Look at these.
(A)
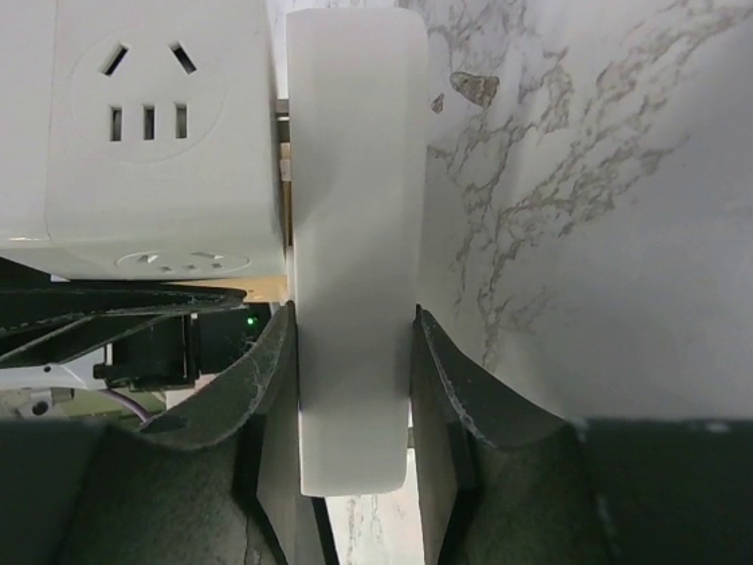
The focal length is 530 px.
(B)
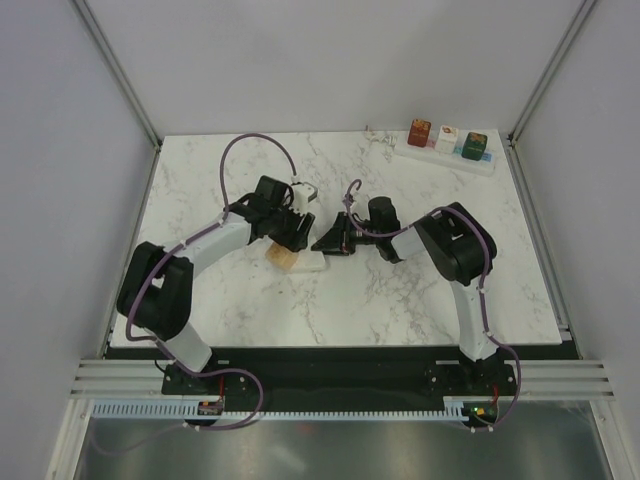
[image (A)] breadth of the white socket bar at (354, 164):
3cm
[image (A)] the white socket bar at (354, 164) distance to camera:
11cm
